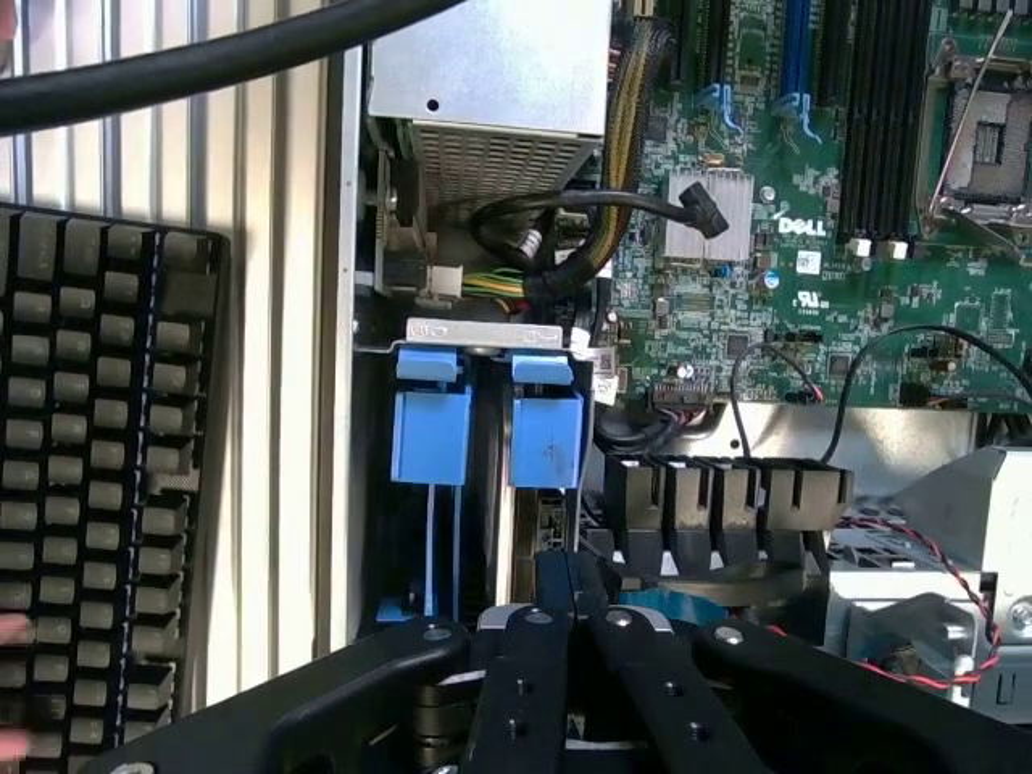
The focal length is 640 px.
[request] dist the blue bay bracket at pixel <545, 407> to the motherboard at pixel <811, 112>?
[reply] 25.3 cm
[request] Give an estimate of the overall length of the blue bay bracket at pixel <545, 407>.
[reply] 3.9 cm
[request] need width of the blue bay bracket at pixel <545, 407>
[reply] 2.1 cm
[request] What's the depth to the blue bay bracket at pixel <545, 407>?
[reply] 18.4 cm
